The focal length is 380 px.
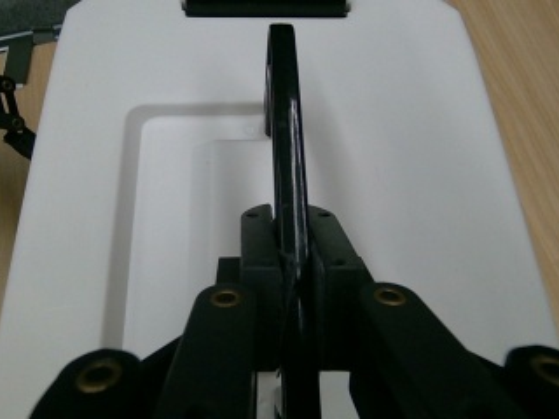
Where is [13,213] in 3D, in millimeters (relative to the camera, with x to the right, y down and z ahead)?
(-213, 4, 289)

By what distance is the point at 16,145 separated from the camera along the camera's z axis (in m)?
0.233

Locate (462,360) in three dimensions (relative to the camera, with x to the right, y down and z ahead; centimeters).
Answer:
(2.6, 2.2, 5.6)

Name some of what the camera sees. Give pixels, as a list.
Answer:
- white lid [411, 131]
- handle [282, 131]

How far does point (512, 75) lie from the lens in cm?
34.4

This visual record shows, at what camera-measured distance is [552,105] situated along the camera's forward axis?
336 mm

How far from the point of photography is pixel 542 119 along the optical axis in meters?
0.331

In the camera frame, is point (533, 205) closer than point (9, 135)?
No

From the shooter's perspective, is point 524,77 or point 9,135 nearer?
point 9,135

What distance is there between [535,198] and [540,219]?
0.017m

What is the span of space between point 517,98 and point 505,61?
0.038 m

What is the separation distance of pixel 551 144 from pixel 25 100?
45.1 centimetres

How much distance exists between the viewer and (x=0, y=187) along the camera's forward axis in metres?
0.295

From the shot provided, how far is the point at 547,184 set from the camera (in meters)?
0.312

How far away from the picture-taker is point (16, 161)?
0.303 meters

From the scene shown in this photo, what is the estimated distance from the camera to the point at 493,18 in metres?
0.364

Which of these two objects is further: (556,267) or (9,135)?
(556,267)

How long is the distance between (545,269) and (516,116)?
130 mm
